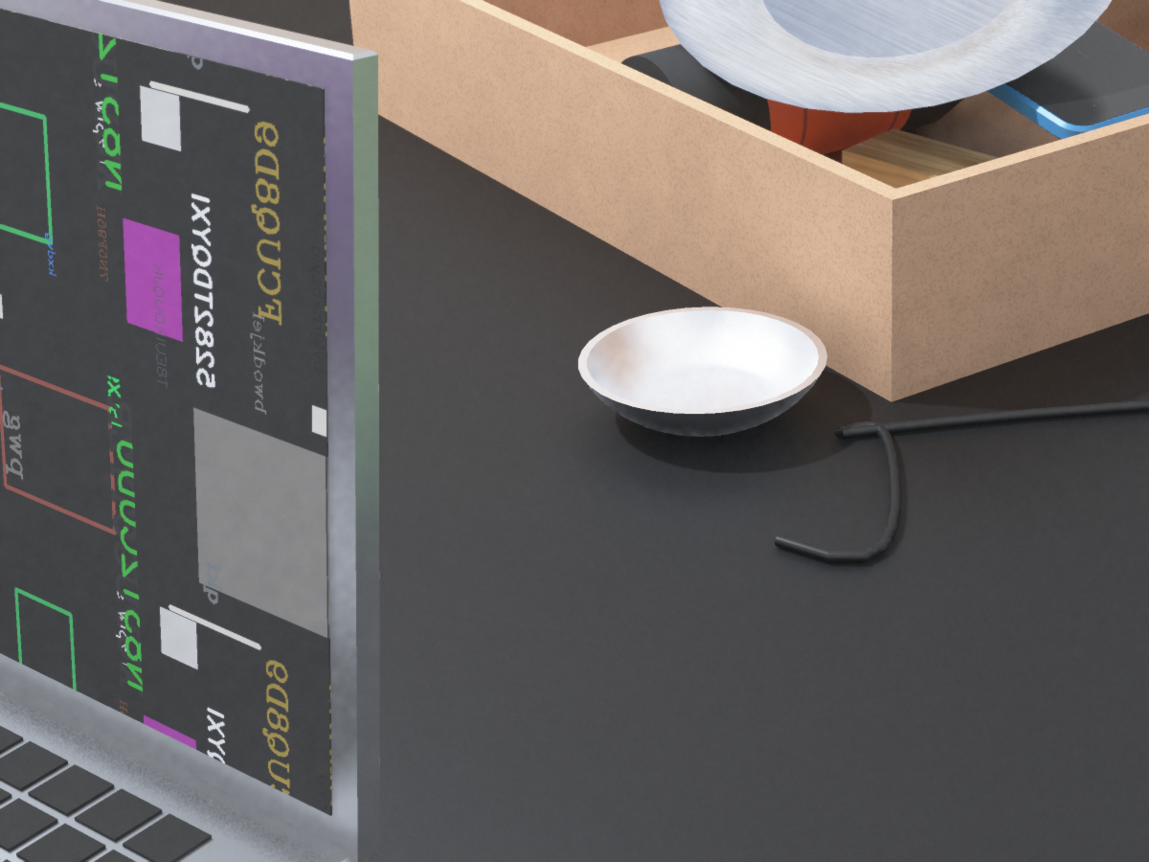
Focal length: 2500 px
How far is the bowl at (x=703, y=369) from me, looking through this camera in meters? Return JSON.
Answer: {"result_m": 0.89}
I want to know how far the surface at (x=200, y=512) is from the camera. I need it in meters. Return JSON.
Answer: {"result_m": 0.63}
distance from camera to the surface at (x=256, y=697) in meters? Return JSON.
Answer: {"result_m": 0.64}
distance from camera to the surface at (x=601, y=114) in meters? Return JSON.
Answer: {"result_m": 0.98}
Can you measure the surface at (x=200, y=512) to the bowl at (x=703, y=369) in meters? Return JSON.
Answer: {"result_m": 0.29}
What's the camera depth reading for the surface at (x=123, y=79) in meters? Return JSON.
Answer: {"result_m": 0.61}
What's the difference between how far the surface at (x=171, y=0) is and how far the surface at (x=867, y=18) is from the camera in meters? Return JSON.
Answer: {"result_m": 0.31}
